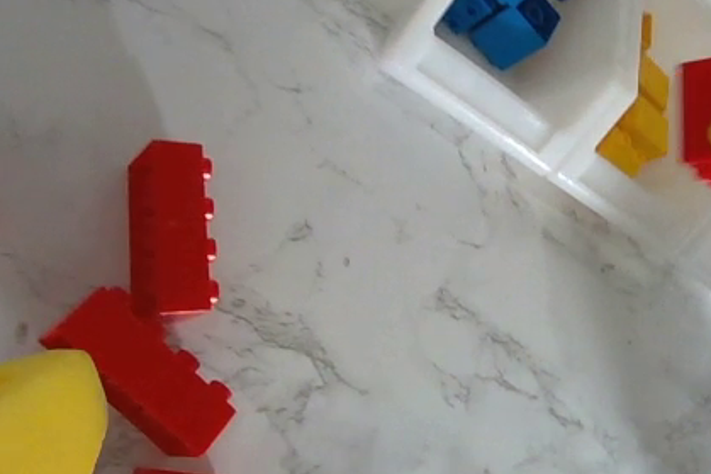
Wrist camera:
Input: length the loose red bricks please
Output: 0.064 meters
